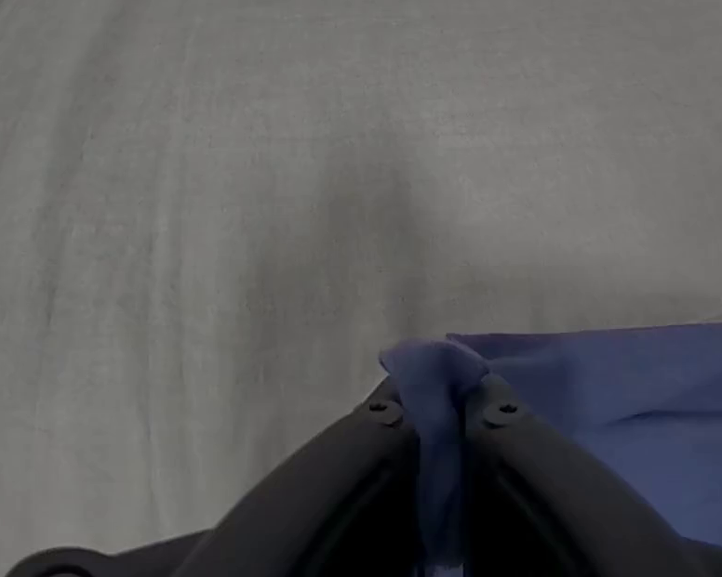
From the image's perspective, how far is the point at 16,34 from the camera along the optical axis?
359mm

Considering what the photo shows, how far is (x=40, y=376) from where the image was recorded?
0.245 m

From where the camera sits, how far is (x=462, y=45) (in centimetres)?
31.5

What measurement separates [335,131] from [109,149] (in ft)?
0.468

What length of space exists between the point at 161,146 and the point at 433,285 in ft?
0.589

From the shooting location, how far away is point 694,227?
9.89 inches

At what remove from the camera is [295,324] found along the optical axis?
9.86 inches

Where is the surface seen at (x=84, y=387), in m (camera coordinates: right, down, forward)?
(-0.136, 0.055, 0.242)

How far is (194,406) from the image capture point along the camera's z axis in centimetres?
23.7

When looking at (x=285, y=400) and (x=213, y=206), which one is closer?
(x=285, y=400)

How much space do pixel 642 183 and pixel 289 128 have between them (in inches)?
8.15

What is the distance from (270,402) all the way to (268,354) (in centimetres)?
2.3

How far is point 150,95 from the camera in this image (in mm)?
315

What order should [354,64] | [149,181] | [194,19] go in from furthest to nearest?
1. [194,19]
2. [354,64]
3. [149,181]

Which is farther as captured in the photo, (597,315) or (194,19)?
(194,19)

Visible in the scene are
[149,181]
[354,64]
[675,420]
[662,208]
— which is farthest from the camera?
[354,64]

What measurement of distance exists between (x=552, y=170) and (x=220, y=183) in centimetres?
18.4

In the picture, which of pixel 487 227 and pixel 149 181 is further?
pixel 149 181

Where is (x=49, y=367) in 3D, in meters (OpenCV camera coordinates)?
(-0.159, 0.049, 0.247)

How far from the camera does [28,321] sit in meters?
0.256

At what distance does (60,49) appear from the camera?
34.3 centimetres

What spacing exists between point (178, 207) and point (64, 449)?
14.0 cm

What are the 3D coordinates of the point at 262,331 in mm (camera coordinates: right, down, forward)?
(-46, 21, 250)
